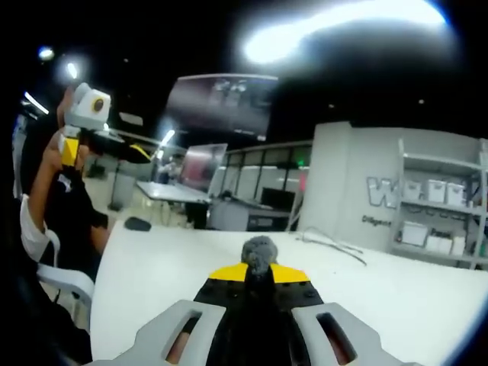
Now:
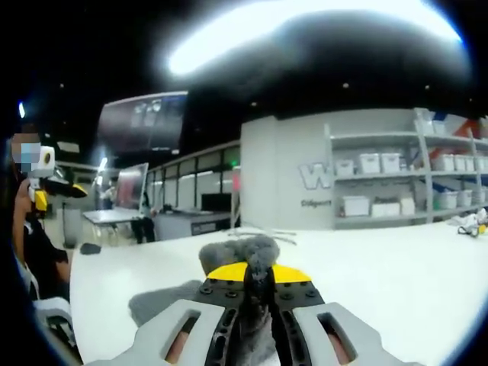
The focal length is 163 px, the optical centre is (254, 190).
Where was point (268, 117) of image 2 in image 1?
[343, 122]
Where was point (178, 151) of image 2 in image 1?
[264, 137]
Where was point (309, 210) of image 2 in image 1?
[369, 227]
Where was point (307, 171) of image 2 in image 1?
[374, 185]
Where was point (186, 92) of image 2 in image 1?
[276, 78]
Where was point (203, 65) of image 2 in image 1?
[281, 58]
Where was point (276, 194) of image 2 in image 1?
[340, 203]
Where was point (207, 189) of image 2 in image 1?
[270, 184]
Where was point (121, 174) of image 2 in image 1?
[190, 151]
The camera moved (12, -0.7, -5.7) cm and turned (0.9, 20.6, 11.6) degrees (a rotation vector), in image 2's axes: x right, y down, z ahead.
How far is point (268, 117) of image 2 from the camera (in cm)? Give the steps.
Same point in image 1: (343, 122)
Lens distortion: too large to triangulate
Estimated depth ≈ 294.8 cm
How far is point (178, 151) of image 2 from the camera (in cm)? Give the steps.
Same point in image 1: (264, 137)
Lens distortion: too large to triangulate
Estimated depth ≈ 68.4 cm
